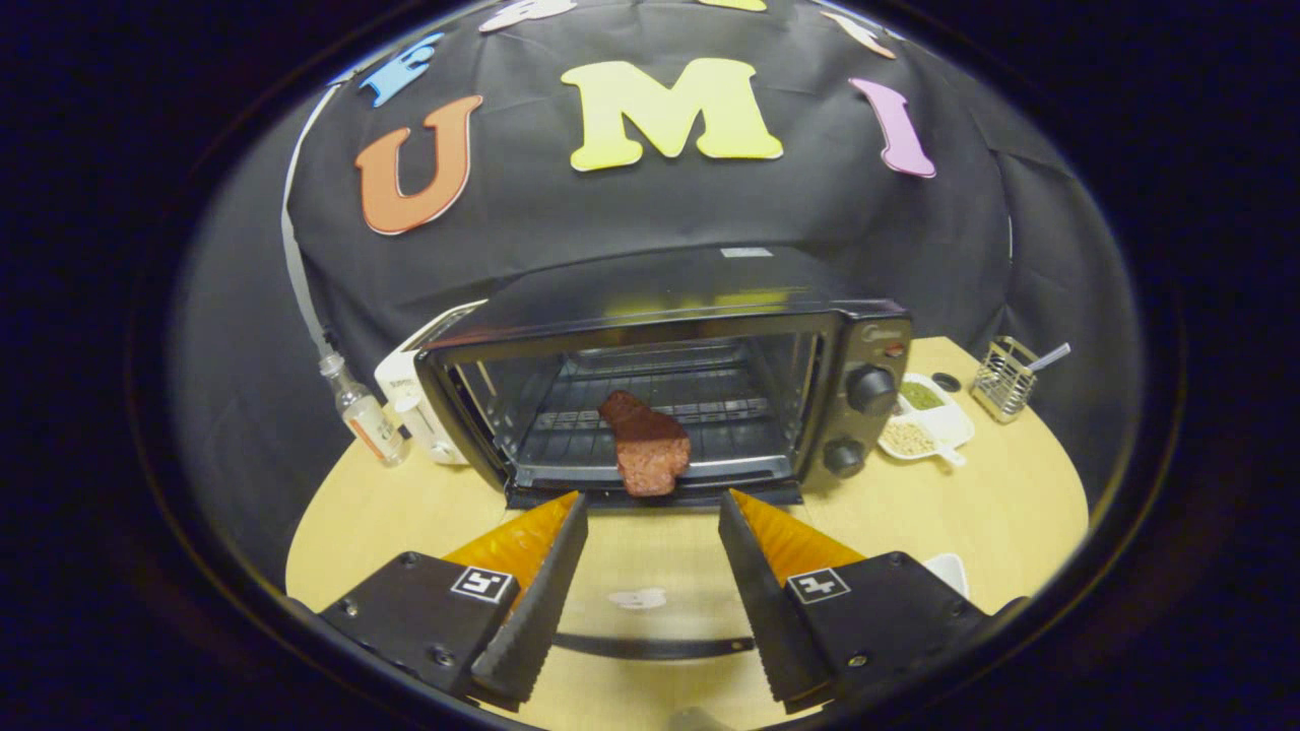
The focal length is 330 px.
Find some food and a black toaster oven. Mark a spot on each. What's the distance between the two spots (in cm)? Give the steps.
Food: at (652, 445), depth ~ 24.8 cm
Black toaster oven: at (728, 331), depth ~ 16.8 cm
Difference across the image ~ 9.9 cm
Depth difference = 24.8 - 16.8 = 8.0 cm
Straight-line distance = sqrt(difference across the image**2 + depth difference**2) = sqrt(9.9**2 + 8.0**2) = 12.7 cm
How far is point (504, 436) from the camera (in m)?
0.25
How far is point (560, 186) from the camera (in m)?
0.44
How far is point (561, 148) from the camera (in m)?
0.41
